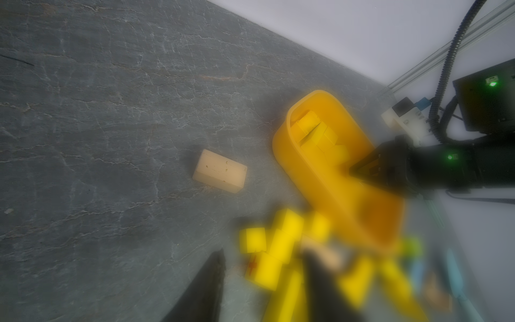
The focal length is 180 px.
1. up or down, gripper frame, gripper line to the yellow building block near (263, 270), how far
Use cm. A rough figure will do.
Move 11 centimetres down.
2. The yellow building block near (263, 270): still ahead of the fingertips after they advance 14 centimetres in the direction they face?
no
